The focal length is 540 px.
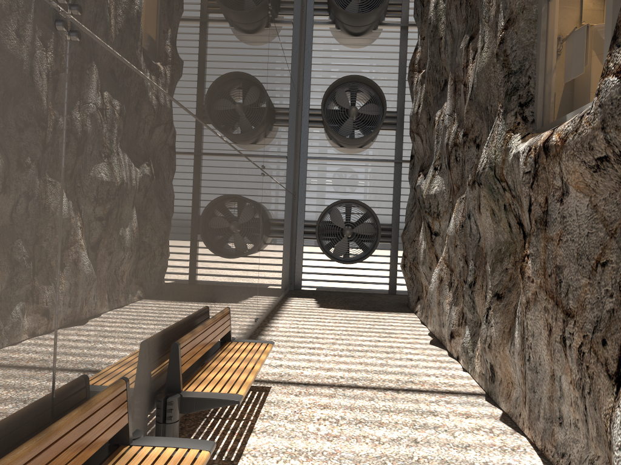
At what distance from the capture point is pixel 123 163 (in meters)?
3.04

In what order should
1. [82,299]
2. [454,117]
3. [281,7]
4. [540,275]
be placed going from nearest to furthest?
1. [82,299]
2. [540,275]
3. [454,117]
4. [281,7]

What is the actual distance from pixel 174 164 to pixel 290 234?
9614mm

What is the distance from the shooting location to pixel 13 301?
206cm

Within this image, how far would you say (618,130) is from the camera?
3133 millimetres

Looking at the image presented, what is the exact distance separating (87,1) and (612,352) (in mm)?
3395

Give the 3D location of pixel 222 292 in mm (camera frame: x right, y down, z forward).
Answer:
(-953, 650, 5848)

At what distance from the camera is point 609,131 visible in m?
3.21

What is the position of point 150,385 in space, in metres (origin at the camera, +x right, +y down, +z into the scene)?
(-1.09, 1.04, 3.65)

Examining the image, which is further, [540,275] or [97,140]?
[540,275]

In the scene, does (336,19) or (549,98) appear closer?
(549,98)

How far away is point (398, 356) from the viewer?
23.4ft

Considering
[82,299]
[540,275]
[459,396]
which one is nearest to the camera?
[82,299]

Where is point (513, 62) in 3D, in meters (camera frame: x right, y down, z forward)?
(1.91, -1.61, 5.08)

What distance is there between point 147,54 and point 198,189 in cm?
153

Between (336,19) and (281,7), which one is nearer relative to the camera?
(281,7)

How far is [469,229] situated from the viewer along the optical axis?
6.85m

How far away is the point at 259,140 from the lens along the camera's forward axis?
796 centimetres

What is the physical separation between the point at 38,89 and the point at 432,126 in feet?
27.6

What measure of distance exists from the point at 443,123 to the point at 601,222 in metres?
5.80

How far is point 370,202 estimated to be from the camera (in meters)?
14.6

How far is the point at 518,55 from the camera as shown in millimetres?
5028

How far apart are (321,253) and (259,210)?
20.9 feet
